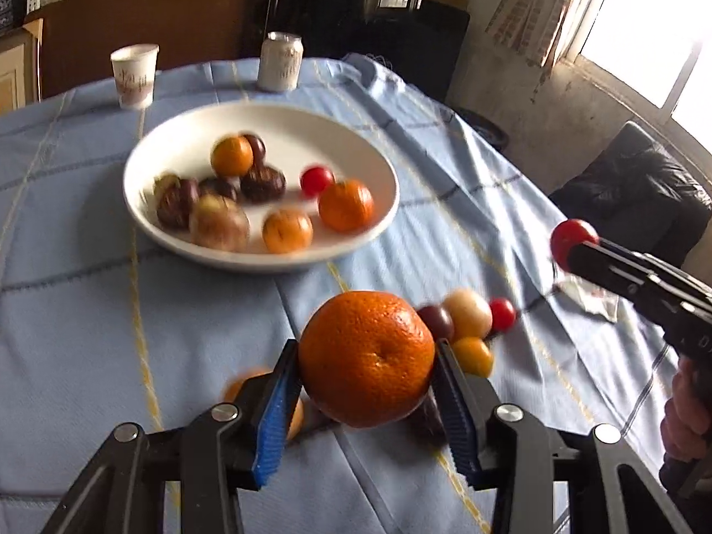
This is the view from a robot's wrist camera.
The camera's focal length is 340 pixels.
| depth of the orange fruit at pixel (365, 353) | 9.7 centimeters. |
| the orange fruit at pixel (365, 353) breadth | 4.4 centimeters. |
| sensor-to-white bowl at pixel (298, 138) distance | 37.4 centimeters. |
| direct distance the orange fruit at pixel (365, 353)–the white bowl at pixel (298, 138) | 33.6 centimeters. |
